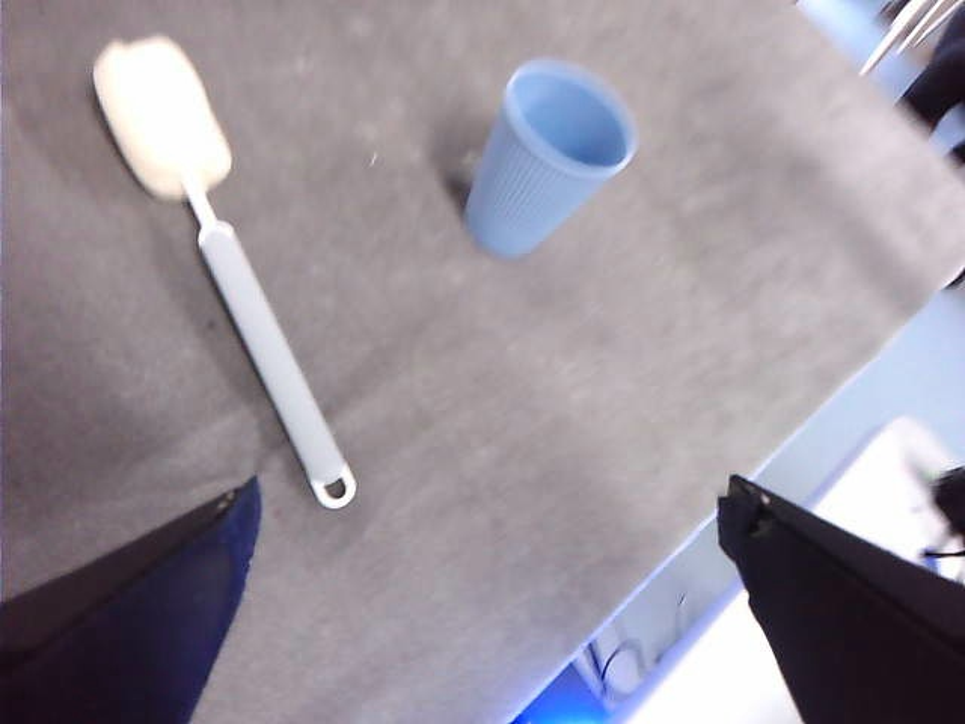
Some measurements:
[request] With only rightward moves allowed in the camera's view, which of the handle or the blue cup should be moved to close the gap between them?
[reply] The handle
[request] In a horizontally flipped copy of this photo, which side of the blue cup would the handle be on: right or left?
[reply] Right
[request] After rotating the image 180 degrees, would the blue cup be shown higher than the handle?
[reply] No
